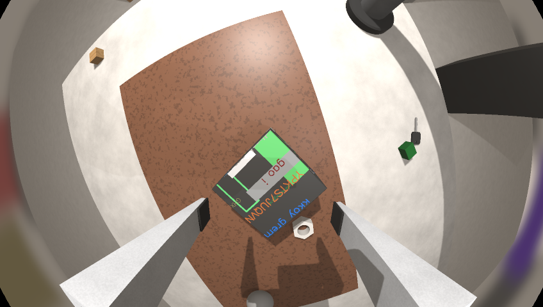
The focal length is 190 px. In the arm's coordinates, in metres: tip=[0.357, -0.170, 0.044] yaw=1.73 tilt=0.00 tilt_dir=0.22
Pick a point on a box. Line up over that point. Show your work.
Box: at (269, 185)
Where the gripper would land: (271, 180)
Error right in the picture ≈ -0.001 m
Error up in the picture ≈ -0.006 m
Picture right, in the arm's axes = (cos(yaw), sin(yaw)) = (cos(1.73), sin(1.73)) = (-0.159, 0.987)
Picture up, in the arm's axes = (-sin(yaw), cos(yaw)) = (-0.987, -0.159)
Move = error right · picture right + error up · picture up = -0.001 · (-0.159, 0.987) + (-0.006) · (-0.987, -0.159) = (0.006, 0.000) m
Goal = tip + move = (0.357, -0.170) + (0.006, 0.000) = (0.363, -0.170) m
Distance to move = √(0.006² + 0.000²) = 0.006 m
Lined up before moving (within 0.02 m)? 0.006 < 0.02, so yes
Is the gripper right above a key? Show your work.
Key: at (415, 134)
Where the gripper would land: (271, 180)
Error right in the picture ≈ 0.259 m
Error up in the picture ≈ 0.057 m
Picture right, in the arm's axes = (cos(yaw), sin(yaw)) = (cos(1.73), sin(1.73)) = (-0.159, 0.987)
Picture up, in the arm's axes = (-sin(yaw), cos(yaw)) = (-0.987, -0.159)
Move = error right · picture right + error up · picture up = 0.259 · (-0.159, 0.987) + 0.057 · (-0.987, -0.159) = (-0.097, 0.247) m
Goal = tip + move = (0.357, -0.170) + (-0.097, 0.247) = (0.260, 0.077) m
Distance to move = √((-0.097)² + 0.247²) = 0.265 m
Lined up (within 0.02 m)? 0.265 ≥ 0.02, so no
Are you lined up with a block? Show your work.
Block: at (407, 150)
Where the gripper would land: (271, 180)
Error right in the picture ≈ 0.226 m
Error up in the picture ≈ 0.030 m
Picture right, in the arm's axes = (cos(yaw), sin(yaw)) = (cos(1.73), sin(1.73)) = (-0.159, 0.987)
Picture up, in the arm's axes = (-sin(yaw), cos(yaw)) = (-0.987, -0.159)
Move = error right · picture right + error up · picture up = 0.226 · (-0.159, 0.987) + 0.030 · (-0.987, -0.159) = (-0.066, 0.218) m
Goal = tip + move = (0.357, -0.170) + (-0.066, 0.218) = (0.291, 0.048) m
Distance to move = √((-0.066)² + 0.218²) = 0.228 m
Lined up (within 0.02 m)? 0.228 ≥ 0.02, so no
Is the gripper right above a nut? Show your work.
Nut: at (305, 231)
Where the gripper would land: (271, 180)
Error right in the picture ≈ 0.059 m
Error up in the picture ≈ -0.117 m
Picture right, in the arm's axes = (cos(yaw), sin(yaw)) = (cos(1.73), sin(1.73)) = (-0.159, 0.987)
Picture up, in the arm's axes = (-sin(yaw), cos(yaw)) = (-0.987, -0.159)
Move = error right · picture right + error up · picture up = 0.059 · (-0.159, 0.987) + (-0.117) · (-0.987, -0.159) = (0.106, 0.077) m
Goal = tip + move = (0.357, -0.170) + (0.106, 0.077) = (0.463, -0.093) m
Distance to move = √(0.106² + 0.077²) = 0.131 m
Lined up (within 0.02 m)? 0.131 ≥ 0.02, so no
